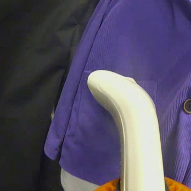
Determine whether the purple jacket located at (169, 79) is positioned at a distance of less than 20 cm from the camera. no
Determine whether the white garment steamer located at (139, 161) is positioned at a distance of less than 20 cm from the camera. yes
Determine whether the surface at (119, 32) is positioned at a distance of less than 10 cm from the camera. no
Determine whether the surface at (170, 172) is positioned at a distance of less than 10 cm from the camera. no
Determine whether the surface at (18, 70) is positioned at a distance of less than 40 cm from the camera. no
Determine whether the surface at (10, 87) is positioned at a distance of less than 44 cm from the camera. no
